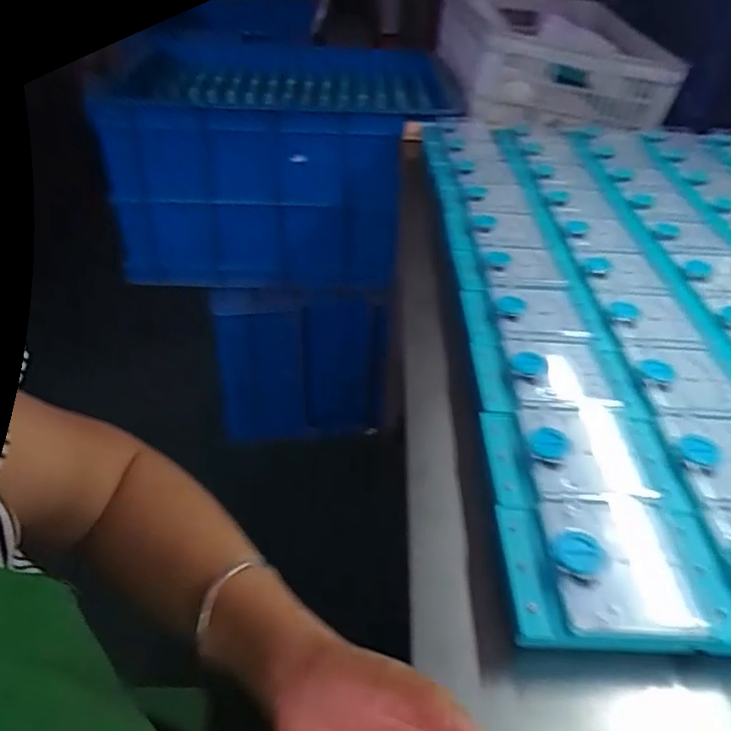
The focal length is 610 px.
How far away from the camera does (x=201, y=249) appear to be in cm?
131.7

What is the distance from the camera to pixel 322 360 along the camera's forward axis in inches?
56.00

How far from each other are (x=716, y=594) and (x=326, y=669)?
0.257 m

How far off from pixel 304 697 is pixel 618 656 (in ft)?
0.691

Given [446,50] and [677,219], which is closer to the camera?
[677,219]

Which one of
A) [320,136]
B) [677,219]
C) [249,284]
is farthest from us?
[249,284]

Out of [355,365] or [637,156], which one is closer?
[637,156]

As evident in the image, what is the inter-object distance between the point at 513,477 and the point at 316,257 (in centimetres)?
92.1

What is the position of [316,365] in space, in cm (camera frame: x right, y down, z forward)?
(-11.4, -0.1, 143.1)

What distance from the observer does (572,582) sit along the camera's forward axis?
14.93 inches

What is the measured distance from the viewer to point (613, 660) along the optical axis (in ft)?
1.274

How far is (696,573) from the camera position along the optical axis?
39.6 centimetres

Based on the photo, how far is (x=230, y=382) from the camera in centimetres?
150.3

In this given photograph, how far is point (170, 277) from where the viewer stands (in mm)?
1393

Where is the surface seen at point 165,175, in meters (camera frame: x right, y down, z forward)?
(-0.394, -0.374, 1.208)

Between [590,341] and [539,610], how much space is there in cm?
29.6

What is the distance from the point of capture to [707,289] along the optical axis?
0.676 m

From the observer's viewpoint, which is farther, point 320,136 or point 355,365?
point 355,365

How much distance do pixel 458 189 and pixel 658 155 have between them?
380 mm

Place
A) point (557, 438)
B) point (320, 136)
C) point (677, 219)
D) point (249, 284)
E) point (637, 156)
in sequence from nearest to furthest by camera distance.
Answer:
point (557, 438) → point (677, 219) → point (637, 156) → point (320, 136) → point (249, 284)

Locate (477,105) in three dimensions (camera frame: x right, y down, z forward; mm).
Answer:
(210, -487, 1146)

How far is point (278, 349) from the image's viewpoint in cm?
132.4

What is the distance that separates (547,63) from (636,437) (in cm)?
97.6
